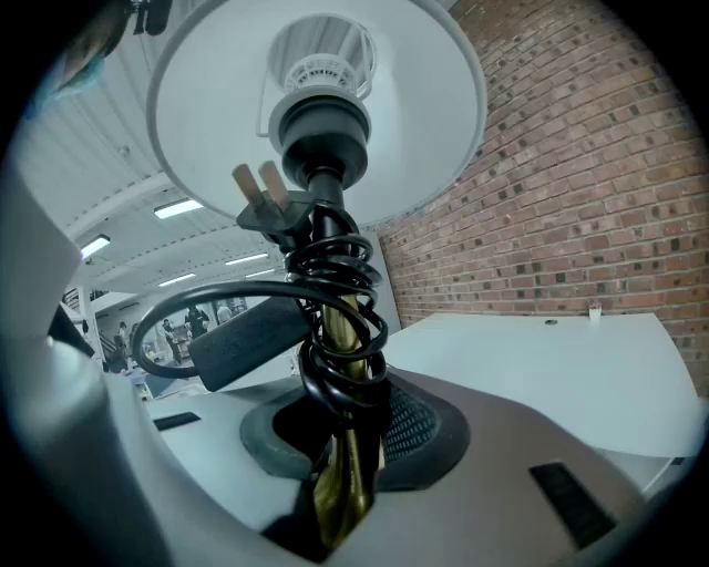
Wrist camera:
Point to the plug, then give the depth in centimetres. -> (x=273, y=214), 7.3 cm
